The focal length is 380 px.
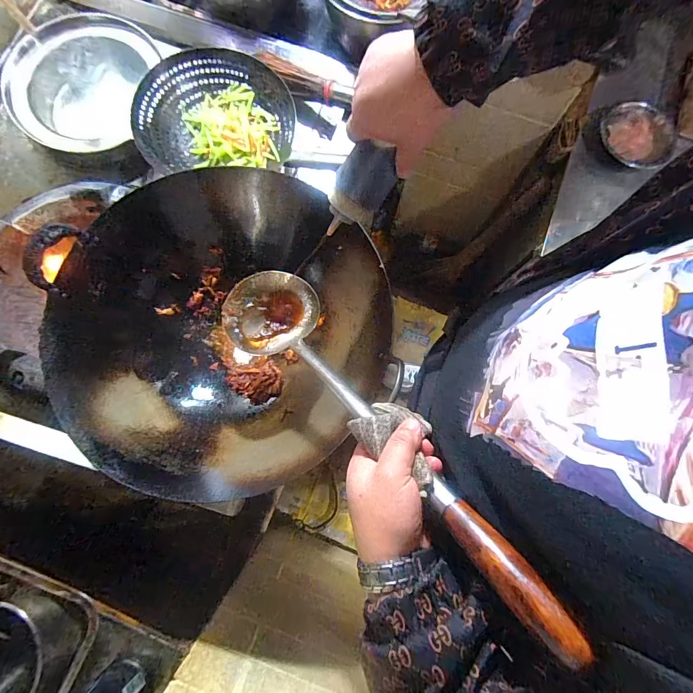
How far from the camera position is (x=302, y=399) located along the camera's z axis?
595mm

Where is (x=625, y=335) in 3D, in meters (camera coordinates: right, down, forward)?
(0.153, -0.006, 0.210)

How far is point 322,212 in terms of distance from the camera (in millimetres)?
631

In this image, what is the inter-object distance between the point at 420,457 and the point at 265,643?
0.517m

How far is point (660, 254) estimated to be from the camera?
0.221 meters

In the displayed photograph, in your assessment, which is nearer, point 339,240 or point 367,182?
point 367,182

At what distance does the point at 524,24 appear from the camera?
0.862 ft

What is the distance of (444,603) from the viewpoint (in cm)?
26.8

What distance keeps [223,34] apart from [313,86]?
0.846 feet

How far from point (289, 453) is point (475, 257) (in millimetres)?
1049

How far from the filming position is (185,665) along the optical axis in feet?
1.643

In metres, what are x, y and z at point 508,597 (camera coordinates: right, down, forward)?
(0.101, 0.157, 0.239)

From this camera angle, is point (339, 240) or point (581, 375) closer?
point (581, 375)

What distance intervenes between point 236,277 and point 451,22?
0.493 m

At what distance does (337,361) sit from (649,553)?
0.454 m

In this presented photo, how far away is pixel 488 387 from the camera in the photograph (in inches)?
11.52

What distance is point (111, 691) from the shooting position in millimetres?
461

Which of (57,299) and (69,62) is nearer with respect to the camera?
(57,299)

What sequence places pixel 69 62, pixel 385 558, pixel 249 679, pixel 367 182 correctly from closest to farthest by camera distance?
pixel 385 558 → pixel 367 182 → pixel 249 679 → pixel 69 62

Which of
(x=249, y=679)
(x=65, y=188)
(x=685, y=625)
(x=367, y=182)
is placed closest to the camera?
(x=685, y=625)

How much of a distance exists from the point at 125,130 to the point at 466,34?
84.2 centimetres

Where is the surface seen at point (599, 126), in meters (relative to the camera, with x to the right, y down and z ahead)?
(0.579, -0.503, 0.875)

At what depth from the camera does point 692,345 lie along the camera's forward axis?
18.2 centimetres
